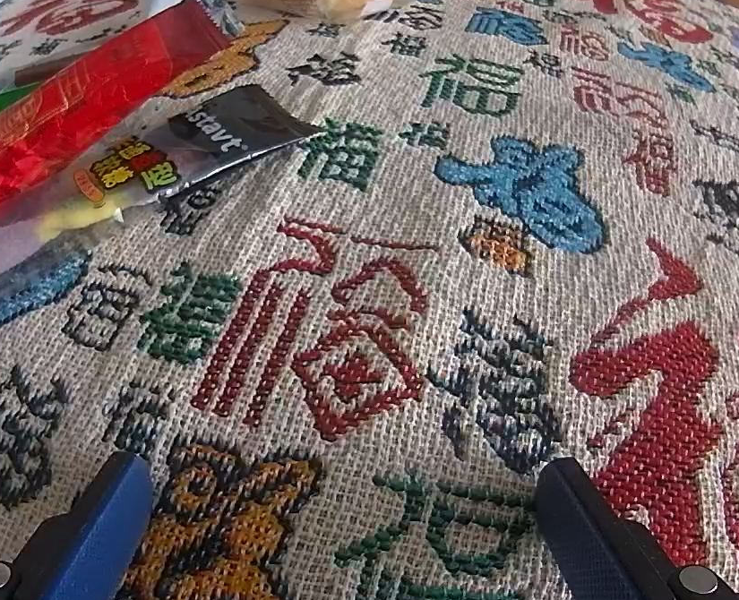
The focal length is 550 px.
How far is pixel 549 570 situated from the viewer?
10.4 cm

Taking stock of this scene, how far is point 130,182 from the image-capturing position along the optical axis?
0.512 ft

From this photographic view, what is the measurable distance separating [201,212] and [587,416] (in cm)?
13.0

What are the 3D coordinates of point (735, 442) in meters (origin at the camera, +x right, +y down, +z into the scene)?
(0.101, 0.038, 0.124)

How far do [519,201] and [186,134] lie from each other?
0.114 metres

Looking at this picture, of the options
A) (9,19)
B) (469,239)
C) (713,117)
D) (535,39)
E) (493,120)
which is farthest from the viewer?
(9,19)

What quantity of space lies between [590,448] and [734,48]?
0.365m

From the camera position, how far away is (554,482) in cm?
10.3

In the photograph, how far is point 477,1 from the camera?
0.302 metres

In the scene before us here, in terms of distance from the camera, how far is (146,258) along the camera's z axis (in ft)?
0.516

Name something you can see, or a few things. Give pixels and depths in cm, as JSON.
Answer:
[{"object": "red packet", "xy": [78, 108], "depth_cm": 14.6}, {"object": "patterned tablecloth", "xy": [526, 278], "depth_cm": 15.7}]

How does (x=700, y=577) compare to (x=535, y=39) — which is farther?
(x=535, y=39)

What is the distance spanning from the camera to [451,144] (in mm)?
197

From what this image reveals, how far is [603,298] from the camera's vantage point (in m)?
0.153

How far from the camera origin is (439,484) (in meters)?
0.116

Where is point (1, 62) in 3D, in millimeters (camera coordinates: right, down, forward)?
(-217, -145, 255)

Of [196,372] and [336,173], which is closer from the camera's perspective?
[196,372]

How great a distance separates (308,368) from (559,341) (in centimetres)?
6.7
